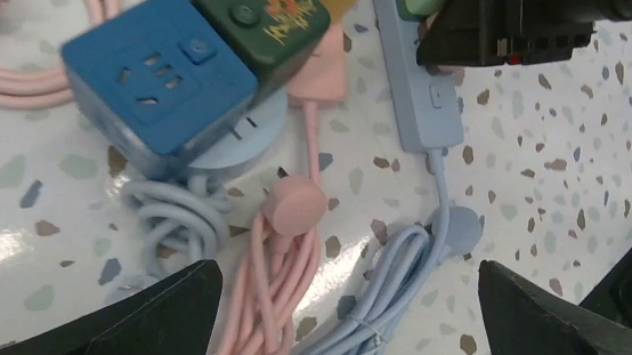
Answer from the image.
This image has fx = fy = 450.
> To grab the pale blue socket strip from the side while staying clear of the blue cube @ (155, 79), approach from its left or right side, camera's view?
Right.
> Should the photographer's focus distance for the pale blue socket strip be set nearer or farther compared with that for the blue cube @ (155, 79)?
Farther.
> To start with the rightmost of the two items in the image, which should the arm pick up, the blue cube @ (155, 79) or the pale blue socket strip?
The pale blue socket strip.
> If two balls were rolled at equal speed straight from the camera, one to the blue cube @ (155, 79) and one to the pale blue socket strip, which object would be hit later, the pale blue socket strip or the blue cube @ (155, 79)?
The pale blue socket strip.
